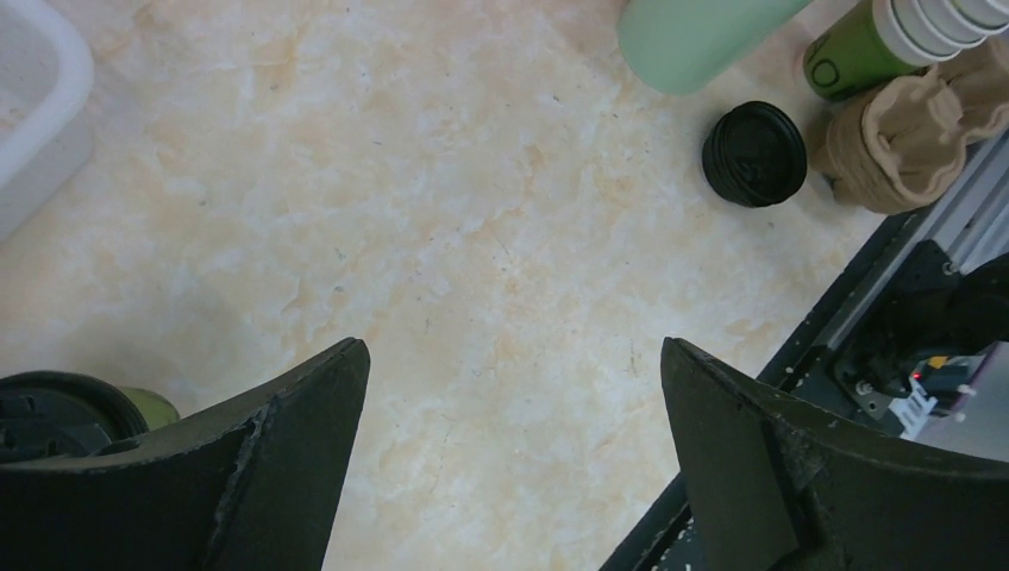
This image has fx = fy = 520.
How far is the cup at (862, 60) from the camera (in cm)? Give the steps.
Real size ≈ 8.7 cm
Endpoints: (821, 95), (901, 28)
Size in the image = sqrt((901 - 821)^2 + (95 - 28)^2) = 104 px
Distance = focal length * real size / size in the image = 520 * 8.7 / 104 = 43.5 cm
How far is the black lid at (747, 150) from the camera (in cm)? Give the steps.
Real size ≈ 9.4 cm
Endpoints: (718, 121), (791, 194)
Size in the image = sqrt((791 - 718)^2 + (194 - 121)^2) = 103 px
Distance = focal length * real size / size in the image = 520 * 9.4 / 103 = 47.5 cm
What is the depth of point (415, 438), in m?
0.37
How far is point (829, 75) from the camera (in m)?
0.48
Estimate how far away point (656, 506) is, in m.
0.42
